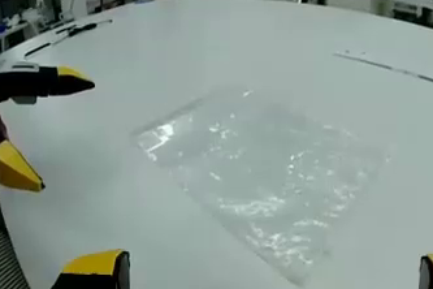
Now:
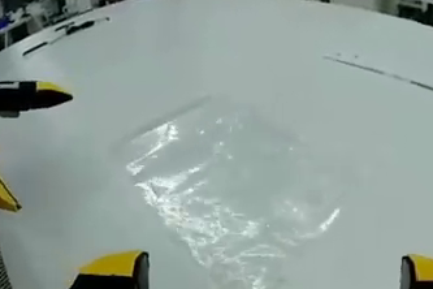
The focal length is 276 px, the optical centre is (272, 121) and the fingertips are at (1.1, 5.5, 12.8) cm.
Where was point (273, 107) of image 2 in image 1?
[291, 96]
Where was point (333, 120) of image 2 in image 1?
[352, 107]
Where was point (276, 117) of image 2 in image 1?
[295, 105]
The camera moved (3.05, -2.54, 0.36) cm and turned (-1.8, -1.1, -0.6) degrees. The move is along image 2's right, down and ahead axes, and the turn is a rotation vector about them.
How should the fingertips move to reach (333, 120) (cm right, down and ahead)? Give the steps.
In image 1: (352, 107)
Lens distortion: small
With the camera's turn undone = (352, 107) rotated by (1.8, 1.1, 0.6) degrees = (358, 99)
Disparity in x = 358 - 333 = 25 px
Pixels from centre = 358 - 272 = 86 px
Depth = (focal length * move right - pixels from centre * move ahead) / disparity = (276 * 3.05 - 86 * 0.36) / 25 = (841.8 - 30.96) / 25 = 810.84 / 25 = 32.4 cm
Right of the camera = (x - centre x) * depth / focal length = (333 - 272) * 32.4 / 276 = 7.2 cm
Down from the camera = (y - centre y) * depth / focal length = (120 - 121) * 32.4 / 276 = -0.1 cm
From the fingertips = (right, down, depth) - fingertips = (7.2, -0.1, 32.4) - (1.1, 5.5, 12.8) = (6.1, -5.6, 19.6) cm
Between the fingers? no
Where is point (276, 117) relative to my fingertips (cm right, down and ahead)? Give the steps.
In image 1: (295, 105)
Lens distortion: small
With the camera's turn undone = (295, 105) rotated by (1.8, 1.1, 0.6) degrees = (301, 97)
Disparity in x = 301 - 276 = 25 px
Pixels from centre = 301 - 272 = 29 px
Depth = (focal length * move right - pixels from centre * move ahead) / disparity = (276 * 3.05 - 29 * 0.36) / 25 = (841.8 - 10.44) / 25 = 831.36 / 25 = 33.3 cm
Right of the camera = (x - centre x) * depth / focal length = (276 - 272) * 33.3 / 276 = 0.5 cm
Down from the camera = (y - centre y) * depth / focal length = (117 - 121) * 33.3 / 276 = -0.5 cm
From the fingertips = (right, down, depth) - fingertips = (0.5, -0.5, 33.3) - (1.1, 5.5, 12.8) = (-0.6, -6.0, 20.5) cm
Between the fingers? no
